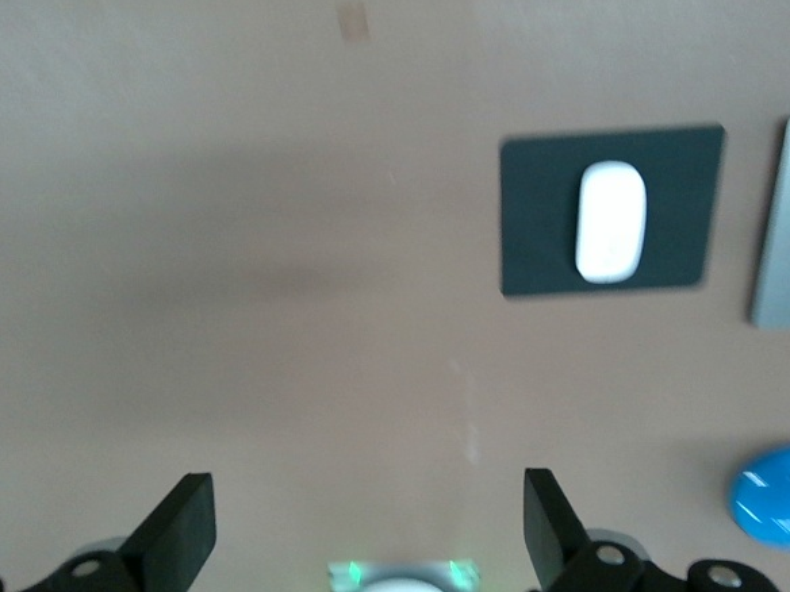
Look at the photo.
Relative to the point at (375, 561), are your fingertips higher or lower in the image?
Higher
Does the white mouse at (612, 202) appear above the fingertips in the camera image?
Yes
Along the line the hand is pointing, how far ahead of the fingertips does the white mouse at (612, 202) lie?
Approximately 33.3 centimeters
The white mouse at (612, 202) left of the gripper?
No
